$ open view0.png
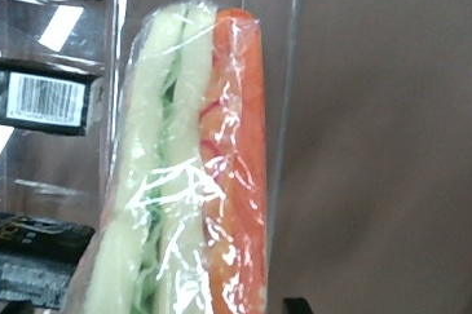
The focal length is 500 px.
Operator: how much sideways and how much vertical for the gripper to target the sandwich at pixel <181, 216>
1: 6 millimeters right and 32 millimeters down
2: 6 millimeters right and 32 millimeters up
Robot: 2
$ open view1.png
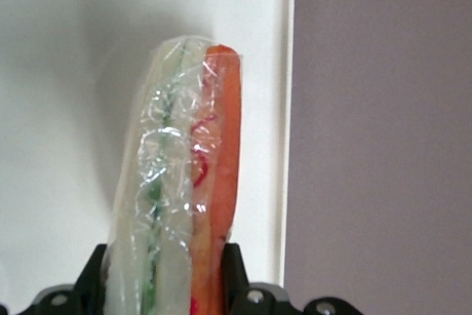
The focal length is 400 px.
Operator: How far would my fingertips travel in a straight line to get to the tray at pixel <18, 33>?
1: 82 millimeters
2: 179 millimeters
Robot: 2
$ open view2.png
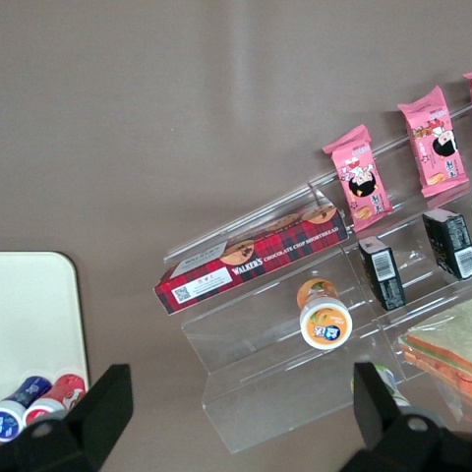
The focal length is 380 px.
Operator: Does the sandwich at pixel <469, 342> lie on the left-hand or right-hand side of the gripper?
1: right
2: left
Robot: 1
